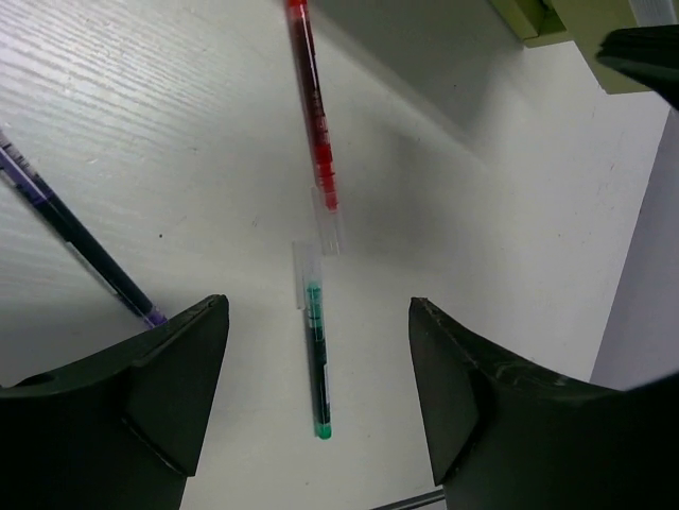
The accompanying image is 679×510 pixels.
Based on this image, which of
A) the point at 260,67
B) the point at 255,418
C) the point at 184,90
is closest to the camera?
the point at 184,90

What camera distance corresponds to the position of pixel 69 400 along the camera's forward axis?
0.06 metres

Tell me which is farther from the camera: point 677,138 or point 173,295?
point 677,138

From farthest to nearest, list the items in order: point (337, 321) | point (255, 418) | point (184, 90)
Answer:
point (337, 321), point (255, 418), point (184, 90)

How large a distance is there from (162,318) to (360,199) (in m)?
0.14

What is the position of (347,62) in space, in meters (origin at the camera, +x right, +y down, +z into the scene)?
(0.009, -0.115, 0.242)

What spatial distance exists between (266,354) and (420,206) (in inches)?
6.07

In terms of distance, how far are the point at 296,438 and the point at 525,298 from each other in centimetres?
30.0

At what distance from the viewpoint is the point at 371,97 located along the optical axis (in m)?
0.26

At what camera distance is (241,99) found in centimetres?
20.7

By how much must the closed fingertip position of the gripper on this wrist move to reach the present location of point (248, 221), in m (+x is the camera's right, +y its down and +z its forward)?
(-0.039, -0.037, 0.074)

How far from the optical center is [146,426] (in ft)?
0.28

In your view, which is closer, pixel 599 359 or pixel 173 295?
pixel 173 295

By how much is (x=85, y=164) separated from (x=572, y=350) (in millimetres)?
616

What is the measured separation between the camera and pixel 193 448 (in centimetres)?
11.5

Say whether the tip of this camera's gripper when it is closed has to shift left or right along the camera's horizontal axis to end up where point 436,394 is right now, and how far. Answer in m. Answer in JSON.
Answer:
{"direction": "right", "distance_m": 0.033}

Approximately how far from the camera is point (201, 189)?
0.668 ft

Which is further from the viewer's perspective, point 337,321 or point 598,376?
point 598,376

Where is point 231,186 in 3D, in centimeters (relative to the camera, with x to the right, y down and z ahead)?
(-5.1, -3.7, 21.3)

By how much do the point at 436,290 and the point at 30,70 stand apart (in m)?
0.29

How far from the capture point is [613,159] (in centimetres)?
53.2

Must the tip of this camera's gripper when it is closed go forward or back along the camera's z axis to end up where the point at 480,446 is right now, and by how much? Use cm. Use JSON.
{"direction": "back", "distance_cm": 7.0}

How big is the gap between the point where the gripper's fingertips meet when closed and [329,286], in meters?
0.12

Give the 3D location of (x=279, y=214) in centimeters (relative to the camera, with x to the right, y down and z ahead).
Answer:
(-2.9, -2.5, 23.4)

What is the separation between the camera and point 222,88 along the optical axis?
0.20 metres

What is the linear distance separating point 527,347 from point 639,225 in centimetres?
37.0

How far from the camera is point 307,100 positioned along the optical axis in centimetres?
22.8
